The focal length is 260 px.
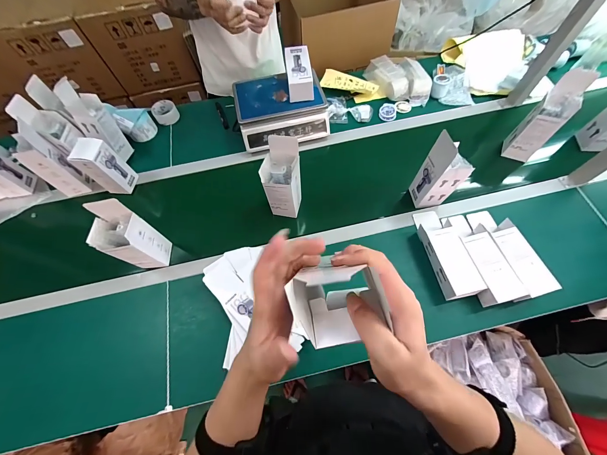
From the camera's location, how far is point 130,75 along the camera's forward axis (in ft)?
4.307

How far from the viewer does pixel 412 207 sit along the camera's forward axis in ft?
2.571

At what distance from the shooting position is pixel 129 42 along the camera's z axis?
1194 millimetres

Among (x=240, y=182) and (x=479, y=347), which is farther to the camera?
(x=240, y=182)

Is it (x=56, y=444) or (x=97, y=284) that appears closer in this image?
(x=97, y=284)

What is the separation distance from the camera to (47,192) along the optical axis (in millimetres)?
859

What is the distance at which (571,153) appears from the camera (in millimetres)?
899

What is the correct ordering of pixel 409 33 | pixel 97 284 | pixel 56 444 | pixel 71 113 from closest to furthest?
pixel 71 113 < pixel 97 284 < pixel 56 444 < pixel 409 33

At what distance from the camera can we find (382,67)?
0.989 meters

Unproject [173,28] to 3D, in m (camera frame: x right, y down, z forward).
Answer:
(-0.582, -0.890, 1.187)

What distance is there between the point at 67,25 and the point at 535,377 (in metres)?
2.218

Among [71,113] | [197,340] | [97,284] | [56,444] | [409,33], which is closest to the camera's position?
[197,340]

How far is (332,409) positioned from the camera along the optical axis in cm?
41.3

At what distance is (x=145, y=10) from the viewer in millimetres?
1096

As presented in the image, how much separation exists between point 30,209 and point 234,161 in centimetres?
65.2

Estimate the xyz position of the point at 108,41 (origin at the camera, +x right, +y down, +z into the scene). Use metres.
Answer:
(-0.858, -0.817, 1.167)

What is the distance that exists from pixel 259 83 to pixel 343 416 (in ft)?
3.056

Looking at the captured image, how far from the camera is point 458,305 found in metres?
0.657

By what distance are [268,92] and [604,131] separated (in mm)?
1027

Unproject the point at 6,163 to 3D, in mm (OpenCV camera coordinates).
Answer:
(-879, -190, 786)

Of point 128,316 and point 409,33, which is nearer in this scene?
point 128,316

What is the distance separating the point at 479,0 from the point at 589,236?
691 mm

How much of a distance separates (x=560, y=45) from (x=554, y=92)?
0.595 ft
